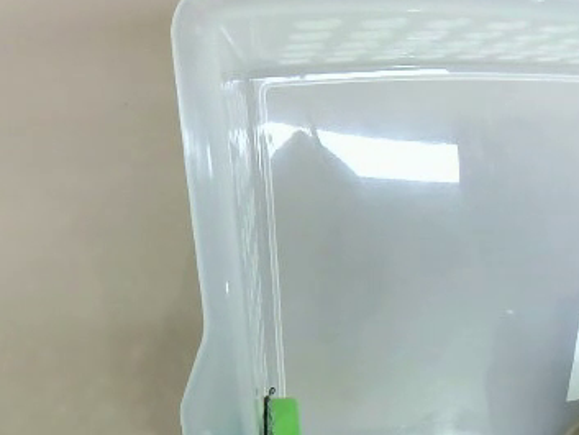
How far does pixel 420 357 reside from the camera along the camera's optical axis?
19.9 cm

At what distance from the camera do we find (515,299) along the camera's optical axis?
19.5cm

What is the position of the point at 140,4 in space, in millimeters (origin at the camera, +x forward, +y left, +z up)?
(173, 45, 67)

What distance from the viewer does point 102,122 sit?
18.1 cm

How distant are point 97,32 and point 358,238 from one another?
0.11 m

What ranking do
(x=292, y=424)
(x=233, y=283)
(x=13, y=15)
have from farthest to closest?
(x=13, y=15) → (x=292, y=424) → (x=233, y=283)

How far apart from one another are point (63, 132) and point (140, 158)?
2.7 cm

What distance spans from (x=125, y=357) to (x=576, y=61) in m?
0.18

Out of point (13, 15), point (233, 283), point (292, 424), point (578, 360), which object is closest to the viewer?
point (233, 283)

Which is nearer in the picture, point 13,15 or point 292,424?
point 292,424

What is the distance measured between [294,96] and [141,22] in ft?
0.17

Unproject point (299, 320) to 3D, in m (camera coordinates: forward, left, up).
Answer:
(0.195, -0.003, -0.034)

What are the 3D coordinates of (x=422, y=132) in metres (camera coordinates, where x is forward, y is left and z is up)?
(0.182, -0.042, 0.027)

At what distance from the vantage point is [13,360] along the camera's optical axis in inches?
7.83

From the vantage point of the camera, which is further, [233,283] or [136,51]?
[136,51]

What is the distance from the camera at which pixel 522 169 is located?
0.609 ft

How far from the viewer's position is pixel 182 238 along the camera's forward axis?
7.48 inches

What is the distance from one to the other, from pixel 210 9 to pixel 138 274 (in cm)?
11.3

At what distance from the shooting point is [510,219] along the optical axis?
189mm

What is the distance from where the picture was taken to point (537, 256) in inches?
7.56

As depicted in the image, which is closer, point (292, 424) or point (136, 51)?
point (292, 424)

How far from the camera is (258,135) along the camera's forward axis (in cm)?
17.9

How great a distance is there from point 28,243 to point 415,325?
0.14 m
